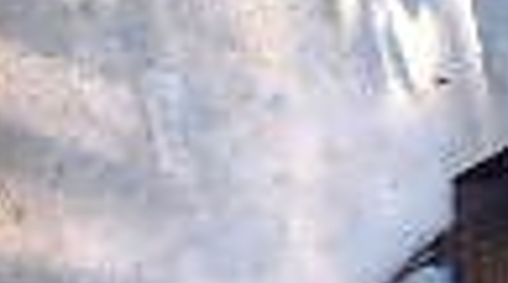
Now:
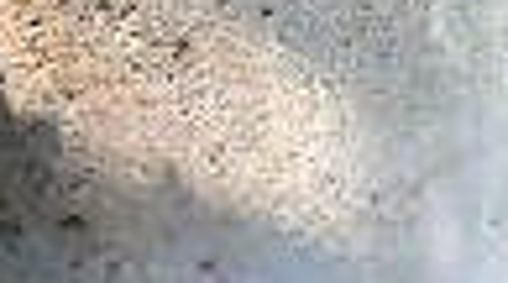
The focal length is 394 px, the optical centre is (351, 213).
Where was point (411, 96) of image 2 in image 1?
[152, 207]
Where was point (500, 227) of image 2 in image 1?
[264, 276]
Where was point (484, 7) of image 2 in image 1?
[206, 136]
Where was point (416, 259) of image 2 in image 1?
out of view
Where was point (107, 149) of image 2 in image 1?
out of view
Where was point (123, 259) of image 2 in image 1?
out of view
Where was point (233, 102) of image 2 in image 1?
[48, 229]
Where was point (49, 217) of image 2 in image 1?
out of view
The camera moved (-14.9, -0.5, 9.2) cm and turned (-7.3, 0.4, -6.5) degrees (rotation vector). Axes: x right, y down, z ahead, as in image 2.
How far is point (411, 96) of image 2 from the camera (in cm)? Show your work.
Same point in image 1: (152, 207)
Lens distortion: too large to triangulate
Estimated depth ≈ 14.3 cm
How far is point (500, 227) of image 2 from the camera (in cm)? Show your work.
Same point in image 1: (264, 276)
Lens distortion: too large to triangulate
Estimated depth ≈ 20.3 cm
